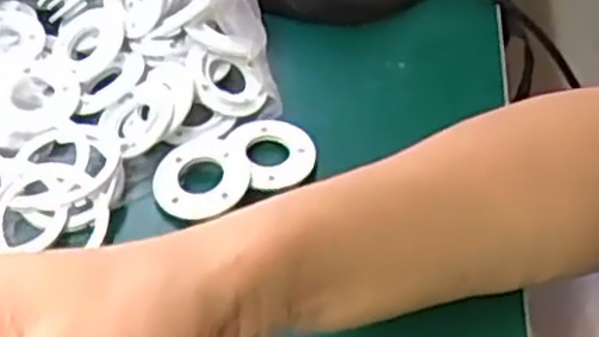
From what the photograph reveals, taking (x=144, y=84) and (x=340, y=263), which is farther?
(x=144, y=84)

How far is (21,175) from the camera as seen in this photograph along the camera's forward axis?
383 millimetres

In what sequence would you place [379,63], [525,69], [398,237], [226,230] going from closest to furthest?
[226,230] < [398,237] < [379,63] < [525,69]

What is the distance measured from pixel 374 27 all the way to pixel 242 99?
0.114 m

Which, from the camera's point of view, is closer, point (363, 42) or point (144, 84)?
point (144, 84)

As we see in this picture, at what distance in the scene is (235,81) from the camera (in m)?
0.448

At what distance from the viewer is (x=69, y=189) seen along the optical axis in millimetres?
374

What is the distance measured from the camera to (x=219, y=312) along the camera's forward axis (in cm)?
24.9

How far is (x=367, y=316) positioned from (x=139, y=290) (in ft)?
0.327

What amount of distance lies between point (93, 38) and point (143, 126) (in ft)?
0.227

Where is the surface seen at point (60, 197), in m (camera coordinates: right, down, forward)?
(-0.107, 0.013, 0.375)

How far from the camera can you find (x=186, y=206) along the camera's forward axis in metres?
0.386

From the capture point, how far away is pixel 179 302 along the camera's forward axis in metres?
0.242

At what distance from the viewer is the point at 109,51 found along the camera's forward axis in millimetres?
444

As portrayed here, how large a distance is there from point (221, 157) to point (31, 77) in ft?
0.357

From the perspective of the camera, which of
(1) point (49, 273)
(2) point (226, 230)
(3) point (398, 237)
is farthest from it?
(3) point (398, 237)

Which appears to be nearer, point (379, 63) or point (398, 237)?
point (398, 237)

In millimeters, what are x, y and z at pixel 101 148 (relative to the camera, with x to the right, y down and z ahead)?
(-95, -9, 401)

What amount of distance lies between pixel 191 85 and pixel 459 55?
166 millimetres

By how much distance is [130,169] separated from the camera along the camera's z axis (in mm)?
408

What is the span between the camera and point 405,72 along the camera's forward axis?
477mm

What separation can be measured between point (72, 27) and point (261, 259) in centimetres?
25.5

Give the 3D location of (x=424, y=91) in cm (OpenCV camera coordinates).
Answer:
(7.0, -4.3, 47.6)
